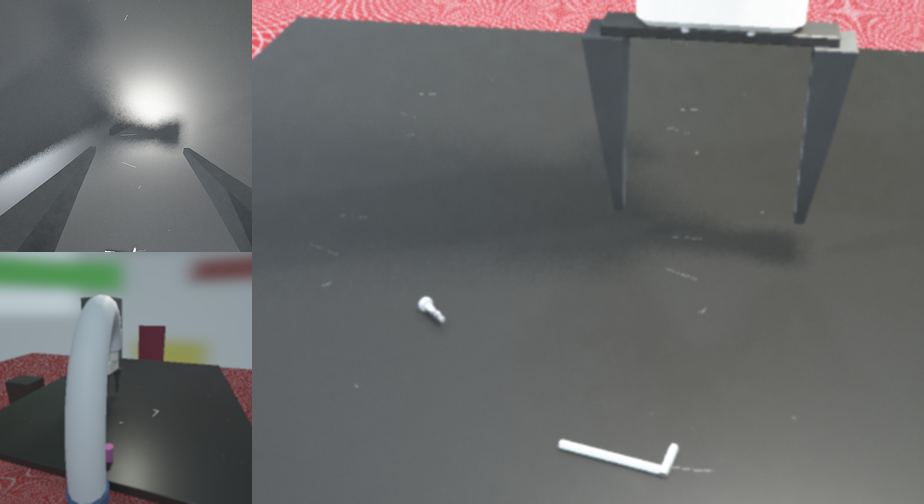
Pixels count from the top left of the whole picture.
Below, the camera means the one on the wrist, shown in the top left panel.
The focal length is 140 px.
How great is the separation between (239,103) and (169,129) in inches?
3.53

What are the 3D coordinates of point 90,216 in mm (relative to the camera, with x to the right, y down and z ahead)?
(-54, 138, 212)

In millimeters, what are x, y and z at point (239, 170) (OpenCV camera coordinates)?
(159, 63, 191)

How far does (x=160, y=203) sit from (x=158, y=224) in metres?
0.042

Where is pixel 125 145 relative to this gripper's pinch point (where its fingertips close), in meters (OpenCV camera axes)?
(-0.016, -0.001, 0.023)

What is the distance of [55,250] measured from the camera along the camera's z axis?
23.2cm

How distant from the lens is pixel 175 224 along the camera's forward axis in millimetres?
217

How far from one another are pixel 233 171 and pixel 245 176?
0.021 meters

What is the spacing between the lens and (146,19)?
14.3cm

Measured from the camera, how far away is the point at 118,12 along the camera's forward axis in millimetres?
142

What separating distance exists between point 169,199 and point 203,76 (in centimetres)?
17.4

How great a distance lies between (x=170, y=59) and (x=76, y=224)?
0.269 meters

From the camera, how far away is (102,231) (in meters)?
0.221

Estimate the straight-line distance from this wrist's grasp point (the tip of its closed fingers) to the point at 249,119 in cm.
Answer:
14.6

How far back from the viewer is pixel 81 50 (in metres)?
0.151

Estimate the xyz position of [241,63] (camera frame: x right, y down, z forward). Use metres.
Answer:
(0.130, -0.070, 0.154)

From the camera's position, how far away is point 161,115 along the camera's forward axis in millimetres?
170

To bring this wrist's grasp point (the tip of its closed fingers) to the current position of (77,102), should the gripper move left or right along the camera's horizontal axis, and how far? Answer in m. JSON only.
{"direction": "left", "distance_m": 0.072}

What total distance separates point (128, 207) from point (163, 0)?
261 mm

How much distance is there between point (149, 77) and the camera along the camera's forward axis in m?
0.158

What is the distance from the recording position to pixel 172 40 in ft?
0.485
